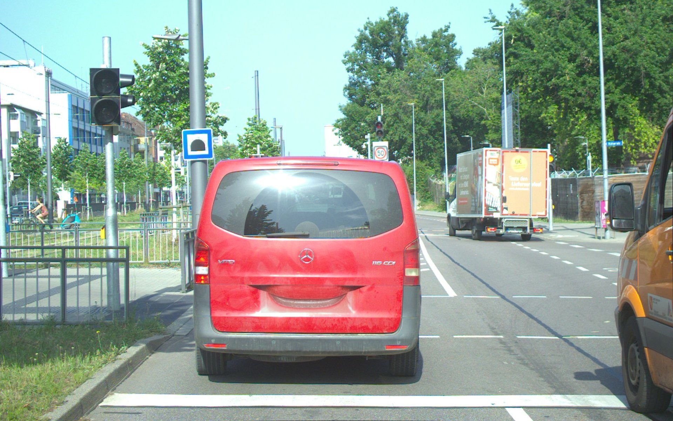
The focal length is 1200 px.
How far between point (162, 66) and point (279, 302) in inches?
1023

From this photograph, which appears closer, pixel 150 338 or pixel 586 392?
pixel 586 392

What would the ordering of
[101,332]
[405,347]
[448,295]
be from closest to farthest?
[405,347], [101,332], [448,295]

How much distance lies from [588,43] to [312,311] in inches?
2534

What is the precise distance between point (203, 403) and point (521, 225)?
30.6 meters

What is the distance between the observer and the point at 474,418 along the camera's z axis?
27.6ft

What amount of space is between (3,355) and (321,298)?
3.31 metres

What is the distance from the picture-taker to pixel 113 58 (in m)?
15.6

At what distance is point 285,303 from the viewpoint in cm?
929

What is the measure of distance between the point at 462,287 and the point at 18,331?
346 inches

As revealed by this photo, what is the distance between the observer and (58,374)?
952 centimetres

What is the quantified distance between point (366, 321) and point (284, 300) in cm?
68

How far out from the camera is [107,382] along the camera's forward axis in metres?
9.13

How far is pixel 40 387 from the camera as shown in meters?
8.98

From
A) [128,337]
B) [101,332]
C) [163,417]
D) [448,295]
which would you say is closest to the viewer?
[163,417]

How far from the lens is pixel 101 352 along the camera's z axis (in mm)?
10802

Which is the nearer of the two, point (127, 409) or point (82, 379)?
point (127, 409)

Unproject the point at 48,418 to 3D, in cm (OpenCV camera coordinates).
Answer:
(-182, 135, 768)

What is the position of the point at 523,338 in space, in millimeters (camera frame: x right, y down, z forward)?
(2067, 1435, 13101)

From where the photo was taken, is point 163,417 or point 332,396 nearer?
point 163,417

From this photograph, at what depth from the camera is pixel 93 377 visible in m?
9.41

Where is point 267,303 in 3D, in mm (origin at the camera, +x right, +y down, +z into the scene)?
(-509, 734, 9116)

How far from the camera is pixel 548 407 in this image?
8875 mm
